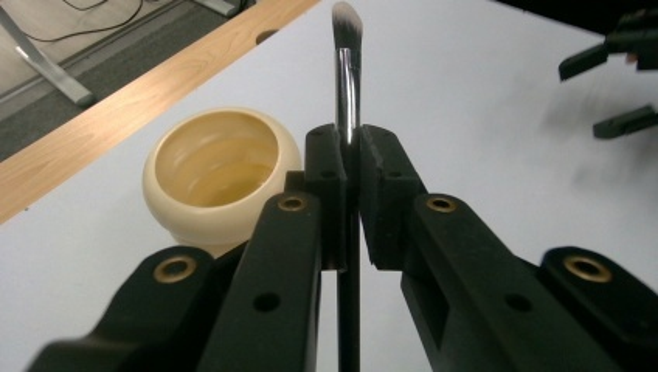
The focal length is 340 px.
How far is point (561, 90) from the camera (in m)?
0.393
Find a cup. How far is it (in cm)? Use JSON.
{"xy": [221, 160], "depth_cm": 27.2}
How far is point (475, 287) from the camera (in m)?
0.056
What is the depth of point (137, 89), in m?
0.423
